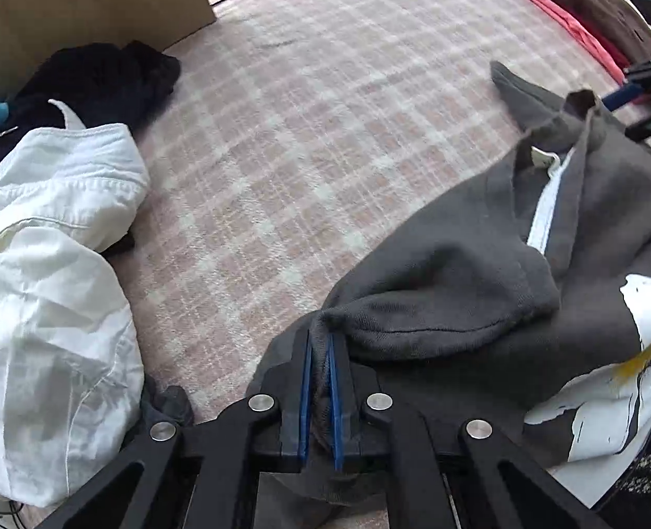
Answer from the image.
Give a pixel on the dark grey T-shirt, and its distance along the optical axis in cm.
(482, 277), 11 centimetres

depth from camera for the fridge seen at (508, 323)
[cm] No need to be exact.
not in view

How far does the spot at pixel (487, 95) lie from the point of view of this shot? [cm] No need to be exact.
22

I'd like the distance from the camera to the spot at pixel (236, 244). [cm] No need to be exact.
22

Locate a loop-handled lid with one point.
loop-handled lid not found

